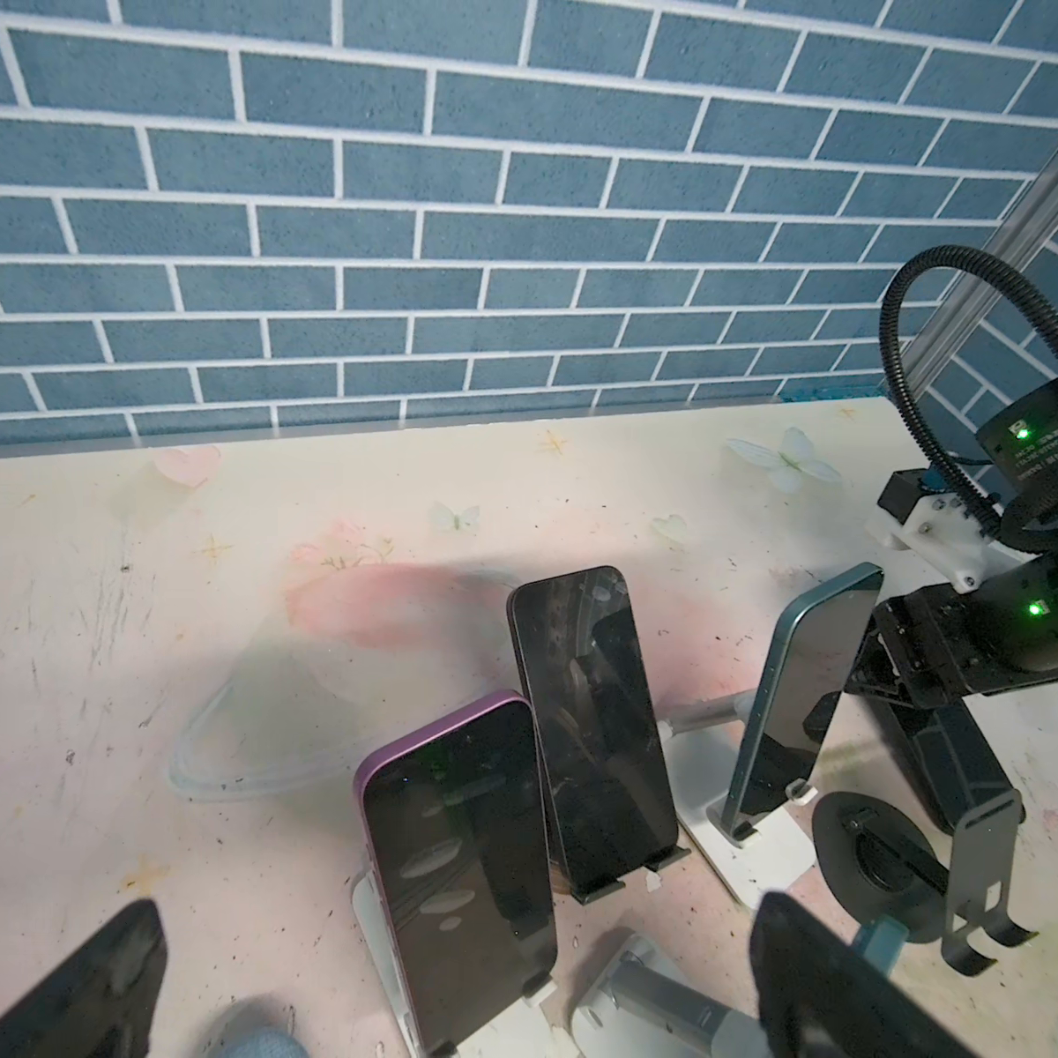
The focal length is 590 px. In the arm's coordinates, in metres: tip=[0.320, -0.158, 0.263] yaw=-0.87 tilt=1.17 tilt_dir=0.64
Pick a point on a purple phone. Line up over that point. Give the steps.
Purple phone: pixel (449, 787)
Going straight down, the gripper lands at: (366, 1054)
Gap right in the image ≈ 0.017 m
Gap up in the image ≈ 0.062 m
Image right, in the arm's axes = (cos(yaw), sin(yaw)) = (cos(-0.87), sin(-0.87)) = (0.645, -0.764)
Image up, in the arm's axes = (-sin(yaw), cos(yaw)) = (0.764, 0.645)
Move = gap right × image right + gap up × image up = 0.017 × (0.645, -0.764) + 0.062 × (0.764, 0.645) = (0.058, 0.027) m
Target = tip + move = (0.320, -0.158) + (0.058, 0.027) = (0.378, -0.131) m
Length of the move = √(0.058² + 0.027²) = 0.064 m
Lined up to begin with (within 0.02 m)? 0.064 ≥ 0.02, so no
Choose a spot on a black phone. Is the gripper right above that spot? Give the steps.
Black phone: pixel (613, 828)
Going straight down, the gripper lands at: (366, 1054)
Gap right in the image ≈ 0.117 m
Gap up in the image ≈ 0.084 m
Image right, in the arm's axes = (cos(yaw), sin(yaw)) = (cos(-0.87), sin(-0.87)) = (0.645, -0.764)
Image up, in the arm's axes = (-sin(yaw), cos(yaw)) = (0.764, 0.645)
Move = gap right × image right + gap up × image up = 0.117 × (0.645, -0.764) + 0.084 × (0.764, 0.645) = (0.140, -0.035) m
Target = tip + move = (0.320, -0.158) + (0.140, -0.035) = (0.460, -0.193) m
Length of the move = √(0.140² + (-0.035)²) = 0.144 m
Lined up (within 0.02 m)? 0.144 ≥ 0.02, so no
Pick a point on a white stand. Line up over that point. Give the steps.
White stand: pixel (760, 865)
Going straight down, the gripper lands at: (366, 1054)
Gap right in the image ≈ 0.235 m
Gap up in the image ≈ 0.087 m
Image right, in the arm's axes = (cos(yaw), sin(yaw)) = (cos(-0.87), sin(-0.87)) = (0.645, -0.764)
Image up, in the arm's axes = (-sin(yaw), cos(yaw)) = (0.764, 0.645)
Move = gap right × image right + gap up × image up = 0.235 × (0.645, -0.764) + 0.087 × (0.764, 0.645) = (0.218, -0.123) m
Target = tip + move = (0.320, -0.158) + (0.218, -0.123) = (0.538, -0.281) m
Length of the move = √(0.218² + (-0.123)²) = 0.250 m
Lined up to begin with (within 0.02 m)? 0.250 ≥ 0.02, so no
